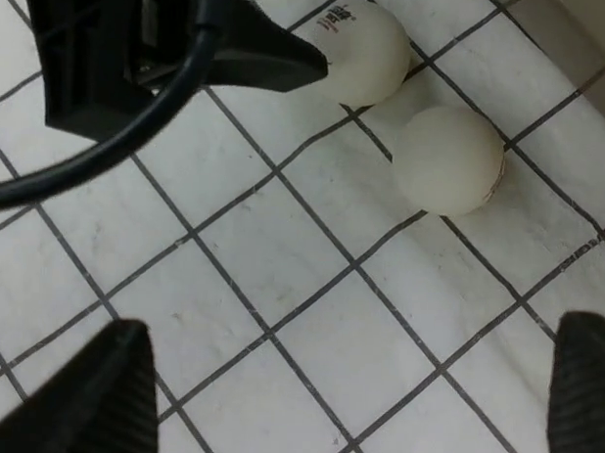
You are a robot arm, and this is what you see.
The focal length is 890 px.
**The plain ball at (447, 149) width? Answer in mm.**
38 mm

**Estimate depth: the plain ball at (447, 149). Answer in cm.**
30.7 cm

